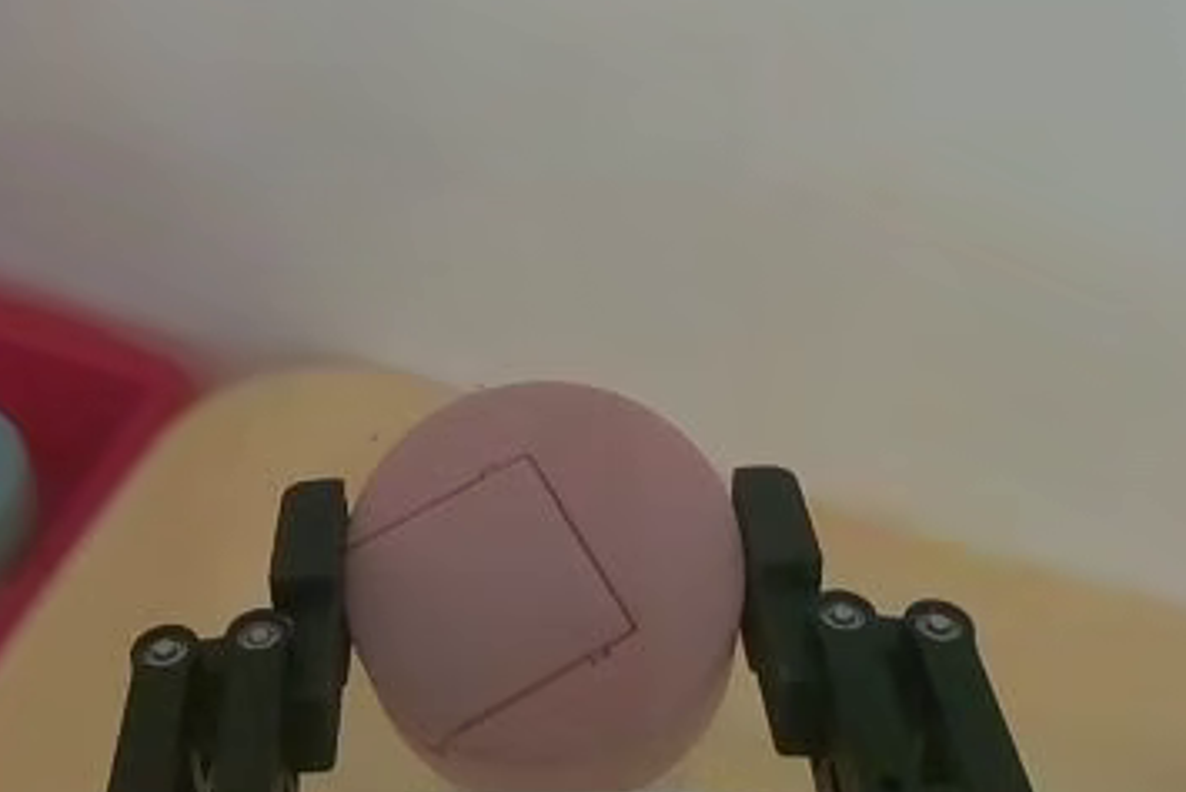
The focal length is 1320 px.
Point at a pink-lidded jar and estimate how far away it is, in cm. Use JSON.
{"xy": [536, 663], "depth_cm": 16.1}
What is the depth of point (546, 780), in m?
0.159
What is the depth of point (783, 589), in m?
0.160
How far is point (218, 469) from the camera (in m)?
0.368
